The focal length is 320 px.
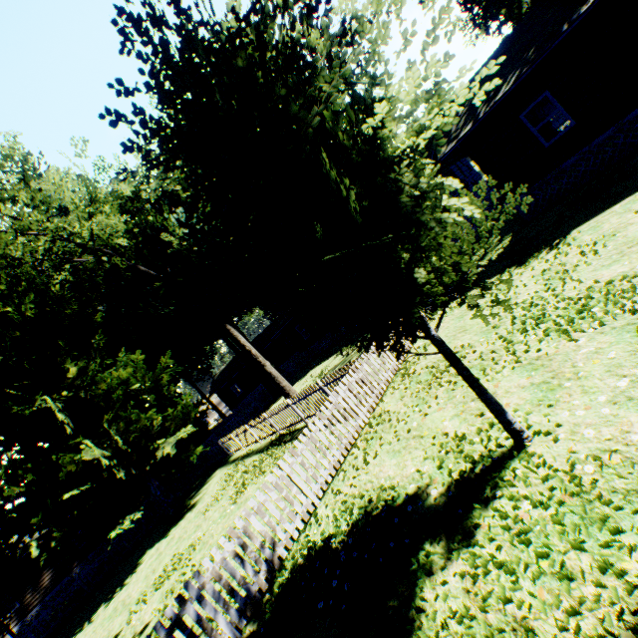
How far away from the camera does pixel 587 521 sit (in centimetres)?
307

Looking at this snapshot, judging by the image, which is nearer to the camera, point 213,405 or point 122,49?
point 122,49

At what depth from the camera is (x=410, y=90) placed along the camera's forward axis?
205 centimetres

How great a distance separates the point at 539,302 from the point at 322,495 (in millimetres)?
6565

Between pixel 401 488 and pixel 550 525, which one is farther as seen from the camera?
pixel 401 488

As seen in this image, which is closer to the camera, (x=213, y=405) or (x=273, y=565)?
(x=273, y=565)

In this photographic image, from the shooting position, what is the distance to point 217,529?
35.3 feet

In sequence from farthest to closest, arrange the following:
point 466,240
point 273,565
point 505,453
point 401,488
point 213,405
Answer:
point 213,405
point 273,565
point 401,488
point 505,453
point 466,240

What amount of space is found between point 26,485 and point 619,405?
19.7 m

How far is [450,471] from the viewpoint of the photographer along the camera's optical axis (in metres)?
4.83

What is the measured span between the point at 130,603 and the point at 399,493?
12.3m

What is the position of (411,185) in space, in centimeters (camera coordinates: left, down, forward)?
(-78, -112, 269)

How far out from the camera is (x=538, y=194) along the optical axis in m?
16.4

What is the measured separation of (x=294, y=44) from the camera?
2932mm

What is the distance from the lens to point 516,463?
13.5 ft

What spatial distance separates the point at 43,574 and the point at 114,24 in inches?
1393

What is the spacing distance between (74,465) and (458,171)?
2824 centimetres

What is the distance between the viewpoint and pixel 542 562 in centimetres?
300

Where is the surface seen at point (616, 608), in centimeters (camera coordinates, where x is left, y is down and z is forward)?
(-232, 226, 249)

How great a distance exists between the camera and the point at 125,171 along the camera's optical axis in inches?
171

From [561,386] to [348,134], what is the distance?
4601mm

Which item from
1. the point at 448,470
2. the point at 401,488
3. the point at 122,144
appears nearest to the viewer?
the point at 122,144

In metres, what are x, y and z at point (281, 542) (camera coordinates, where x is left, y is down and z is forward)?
(0.74, 4.41, 6.29)
